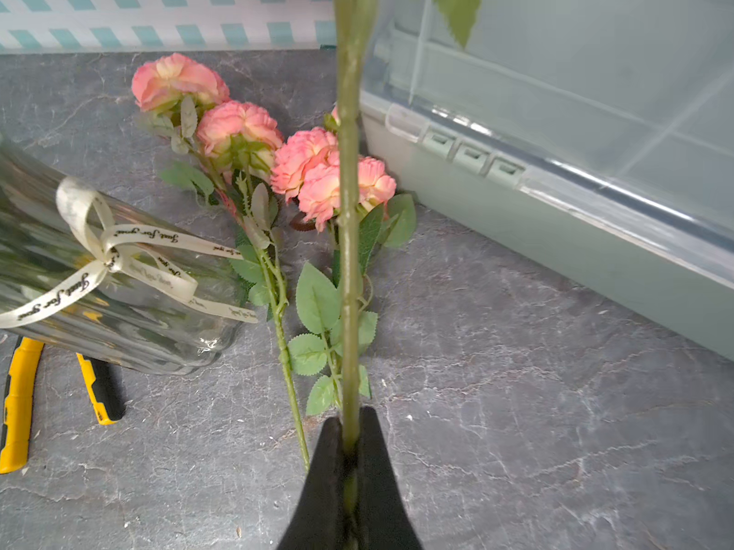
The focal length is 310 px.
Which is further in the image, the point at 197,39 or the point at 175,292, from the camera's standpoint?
the point at 197,39

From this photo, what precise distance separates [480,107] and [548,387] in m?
0.20

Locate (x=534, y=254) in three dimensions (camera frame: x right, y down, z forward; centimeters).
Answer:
(13.5, -1.6, 26.3)

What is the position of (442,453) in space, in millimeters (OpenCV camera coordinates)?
(55, 123, 237)

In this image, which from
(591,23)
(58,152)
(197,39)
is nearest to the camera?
(591,23)

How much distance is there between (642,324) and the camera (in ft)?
0.87

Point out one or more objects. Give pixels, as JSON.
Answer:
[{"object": "green stem", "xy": [349, 239]}]

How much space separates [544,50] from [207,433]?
310 mm

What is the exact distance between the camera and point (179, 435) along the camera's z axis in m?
0.24

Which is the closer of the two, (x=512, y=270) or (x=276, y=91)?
(x=512, y=270)

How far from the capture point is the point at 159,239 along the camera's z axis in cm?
14.1

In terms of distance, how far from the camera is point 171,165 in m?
0.31

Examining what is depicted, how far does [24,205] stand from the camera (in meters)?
0.10

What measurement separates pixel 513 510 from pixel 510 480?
17 millimetres

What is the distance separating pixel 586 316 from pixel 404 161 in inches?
7.43

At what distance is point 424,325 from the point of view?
0.26 m

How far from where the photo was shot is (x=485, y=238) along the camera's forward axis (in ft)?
0.94

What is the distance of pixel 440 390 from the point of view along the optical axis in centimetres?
24.9
